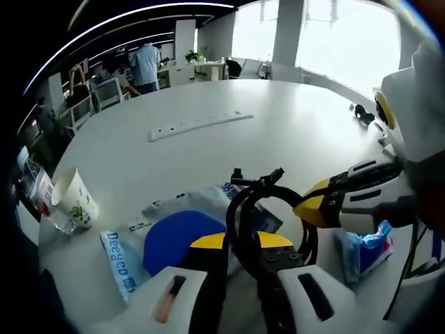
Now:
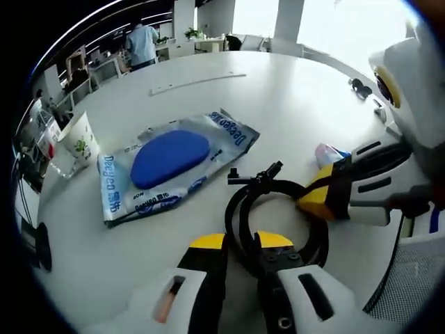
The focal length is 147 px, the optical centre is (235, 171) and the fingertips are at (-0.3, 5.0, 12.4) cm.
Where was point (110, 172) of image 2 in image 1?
[119, 254]
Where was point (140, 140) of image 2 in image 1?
[145, 217]
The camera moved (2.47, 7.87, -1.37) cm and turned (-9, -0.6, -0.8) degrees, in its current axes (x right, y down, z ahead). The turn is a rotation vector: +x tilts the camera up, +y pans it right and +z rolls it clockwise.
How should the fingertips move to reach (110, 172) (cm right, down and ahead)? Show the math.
Match in image 1: (119, 254)
Lens distortion: too large to triangulate
Estimated depth ~ 14.4 cm
Right of the camera ~ -16.8 cm
Down from the camera ~ 0.2 cm
Offset = (right, down, depth) - fingertips = (-16.8, 0.2, 14.4) - (-0.3, 5.0, 12.4) = (-16.5, -4.8, 2.0) cm
If I closed now, would that point be between the fingertips? no
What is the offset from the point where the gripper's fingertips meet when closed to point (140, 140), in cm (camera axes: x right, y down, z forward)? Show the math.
Match in image 1: (145, 217)
Lens distortion: too large to triangulate
Estimated depth ~ 18.4 cm
Right of the camera ~ -14.4 cm
Down from the camera ~ -4.6 cm
Offset = (right, down, depth) - fingertips = (-14.4, -4.6, 18.4) - (-0.3, 5.0, 12.4) = (-14.1, -9.6, 6.0) cm
If I closed now, would that point be between the fingertips? no
